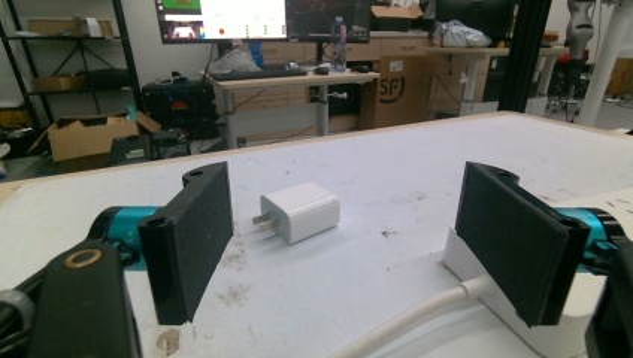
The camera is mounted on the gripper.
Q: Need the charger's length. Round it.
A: 7cm end to end.
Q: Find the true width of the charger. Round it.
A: 4cm, roughly.
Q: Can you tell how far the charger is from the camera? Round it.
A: 25cm from the camera.
